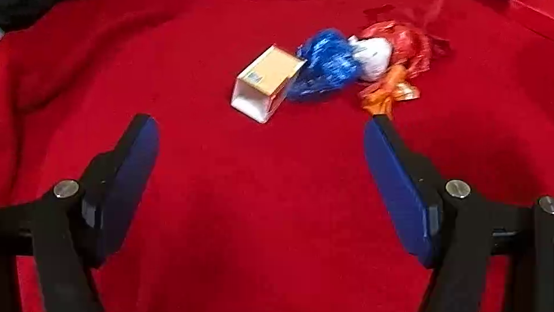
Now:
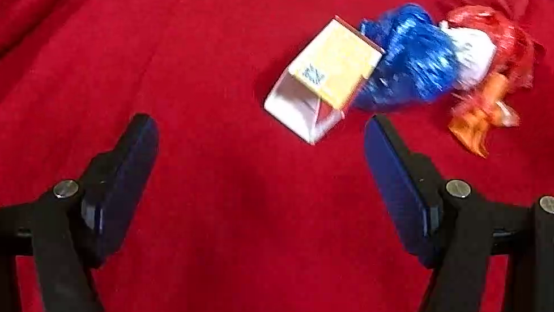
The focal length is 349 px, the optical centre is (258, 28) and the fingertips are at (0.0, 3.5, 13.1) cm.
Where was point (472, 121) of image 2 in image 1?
[374, 98]
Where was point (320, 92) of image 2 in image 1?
[259, 88]
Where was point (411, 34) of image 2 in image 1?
[324, 48]
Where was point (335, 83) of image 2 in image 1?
[268, 81]
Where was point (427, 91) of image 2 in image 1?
[334, 81]
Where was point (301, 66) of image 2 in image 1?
[246, 74]
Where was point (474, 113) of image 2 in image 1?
[376, 93]
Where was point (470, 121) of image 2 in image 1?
[373, 98]
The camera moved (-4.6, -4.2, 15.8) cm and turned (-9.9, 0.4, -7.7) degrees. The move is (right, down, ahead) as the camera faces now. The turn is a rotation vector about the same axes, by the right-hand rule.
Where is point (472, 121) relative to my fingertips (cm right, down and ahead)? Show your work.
Match in image 1: (374, 98)
Lens distortion: too large to triangulate
Depth ≈ 22.8 cm
Right of the camera ≈ 16.7 cm
Down from the camera ≈ 7.3 cm
From the fingertips = (right, down, depth) - fingertips = (16.7, 7.3, 22.8) - (0.0, 3.5, 13.1) = (16.7, 3.8, 9.7) cm
Is that point where the fingertips would close? no
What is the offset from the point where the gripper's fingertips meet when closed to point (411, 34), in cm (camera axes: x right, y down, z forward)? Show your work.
Match in image 1: (324, 48)
Lens distortion: too large to triangulate
Depth ≈ 25.7 cm
Right of the camera ≈ 12.1 cm
Down from the camera ≈ 0.5 cm
From the fingertips = (right, down, depth) - fingertips = (12.1, 0.5, 25.7) - (0.0, 3.5, 13.1) = (12.1, -3.0, 12.6) cm
Is that point where the fingertips would close? no
